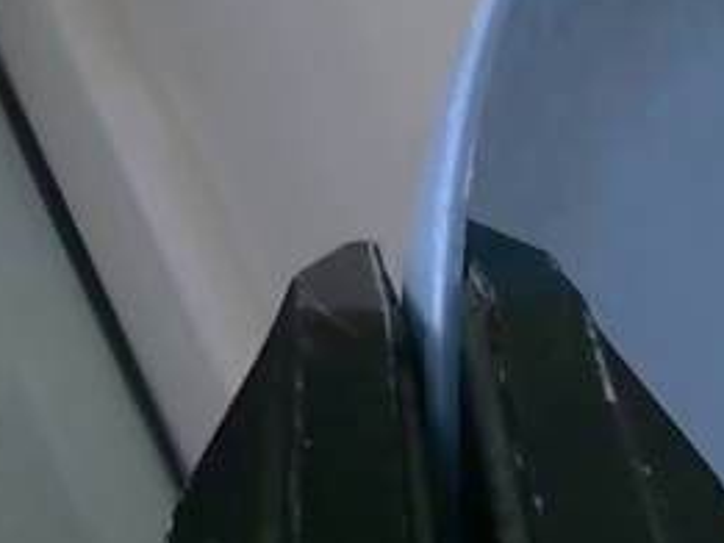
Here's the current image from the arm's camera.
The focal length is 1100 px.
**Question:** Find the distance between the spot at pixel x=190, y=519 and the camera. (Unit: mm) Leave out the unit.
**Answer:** 64

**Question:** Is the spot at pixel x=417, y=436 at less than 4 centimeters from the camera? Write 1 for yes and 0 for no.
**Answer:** 0

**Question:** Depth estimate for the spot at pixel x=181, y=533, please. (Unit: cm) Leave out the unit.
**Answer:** 6.4

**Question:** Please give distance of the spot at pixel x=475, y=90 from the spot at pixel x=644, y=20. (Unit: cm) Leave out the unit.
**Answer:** 5.6

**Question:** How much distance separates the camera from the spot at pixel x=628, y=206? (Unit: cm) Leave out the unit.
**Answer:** 13.5

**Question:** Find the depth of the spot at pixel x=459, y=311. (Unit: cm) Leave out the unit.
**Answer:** 7.8

